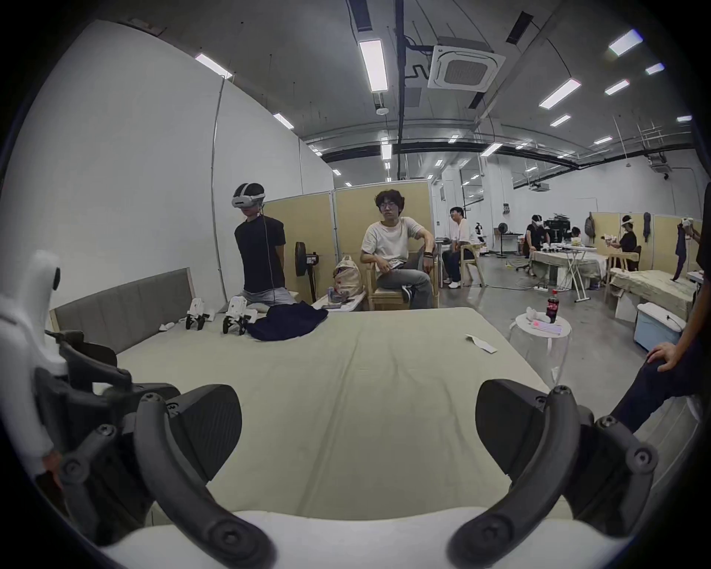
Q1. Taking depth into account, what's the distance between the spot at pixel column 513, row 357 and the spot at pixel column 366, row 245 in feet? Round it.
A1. 5 ft

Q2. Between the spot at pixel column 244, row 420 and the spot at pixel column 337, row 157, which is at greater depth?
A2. the spot at pixel column 337, row 157

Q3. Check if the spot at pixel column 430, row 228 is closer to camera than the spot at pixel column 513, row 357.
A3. no

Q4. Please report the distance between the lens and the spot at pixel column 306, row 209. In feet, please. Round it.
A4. 7 ft

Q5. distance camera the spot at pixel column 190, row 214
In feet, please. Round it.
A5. 5 ft

